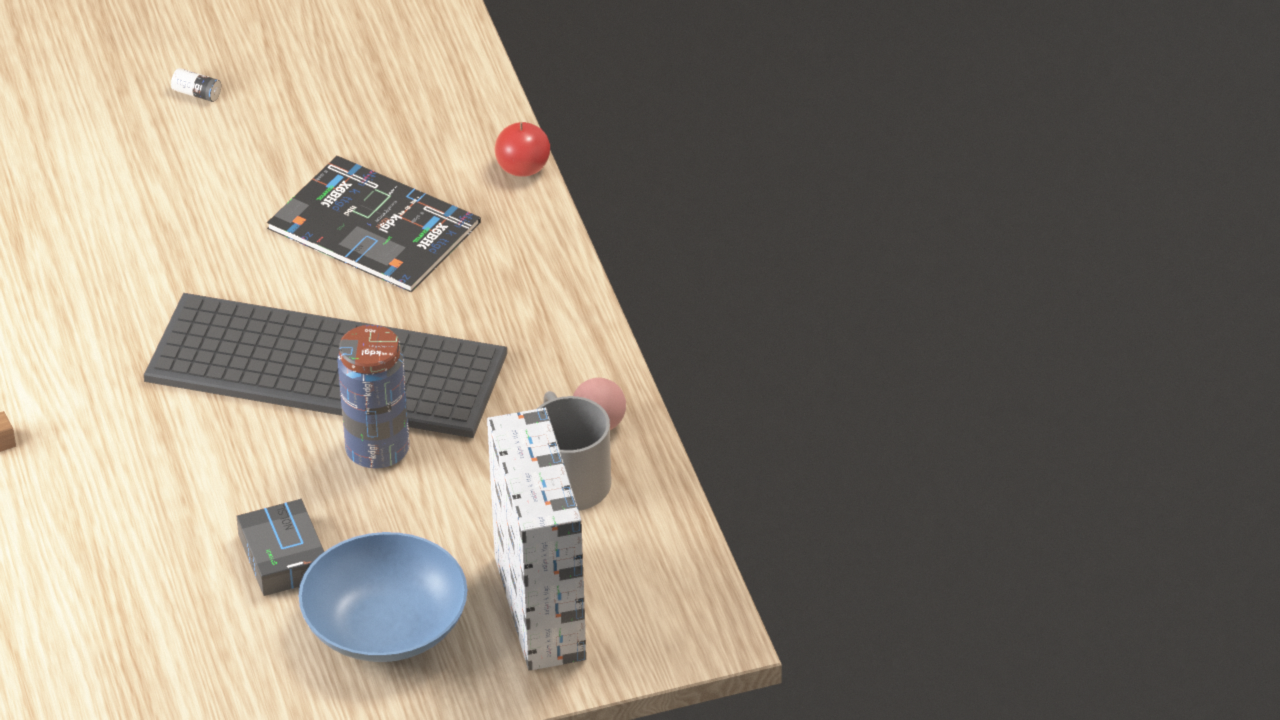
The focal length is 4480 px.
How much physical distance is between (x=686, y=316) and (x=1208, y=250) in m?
0.685

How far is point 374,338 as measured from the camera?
450.6 cm

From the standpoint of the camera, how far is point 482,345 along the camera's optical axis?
4693mm

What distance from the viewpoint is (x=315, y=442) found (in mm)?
4612

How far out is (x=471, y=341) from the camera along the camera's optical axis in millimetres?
4698

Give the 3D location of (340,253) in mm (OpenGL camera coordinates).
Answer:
(-322, 114, -4806)

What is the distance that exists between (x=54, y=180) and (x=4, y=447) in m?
0.420

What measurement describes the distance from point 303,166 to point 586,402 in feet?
1.853

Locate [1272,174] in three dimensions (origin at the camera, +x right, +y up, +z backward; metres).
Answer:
(0.832, 0.244, -5.889)

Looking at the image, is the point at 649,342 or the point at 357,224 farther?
the point at 649,342

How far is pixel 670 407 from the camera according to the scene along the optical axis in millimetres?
5590

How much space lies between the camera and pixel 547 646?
4360 millimetres

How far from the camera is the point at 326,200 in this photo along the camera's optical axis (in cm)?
486.8

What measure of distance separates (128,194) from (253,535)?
0.576 metres

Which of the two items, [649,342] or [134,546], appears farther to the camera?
[649,342]

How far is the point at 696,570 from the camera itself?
4473 millimetres

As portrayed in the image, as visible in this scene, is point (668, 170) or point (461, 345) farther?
point (668, 170)
